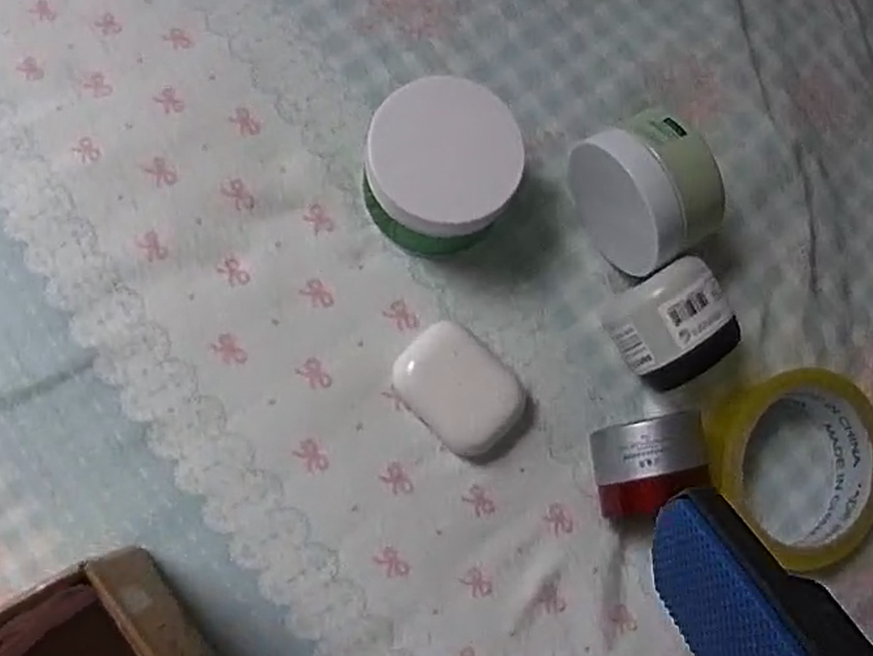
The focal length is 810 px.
Query: Suppose a pointer is wrongly resting on the white lid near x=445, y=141 instead of the yellow tape roll. To fix it, should it slide right or left in the picture?
A) right
B) left
Result: A
Query: Project the centers of the yellow tape roll and the white lid onto the image's horizontal axis. Which end of the resulting interval, left or right, comes from the yellow tape roll?
A) left
B) right
Result: B
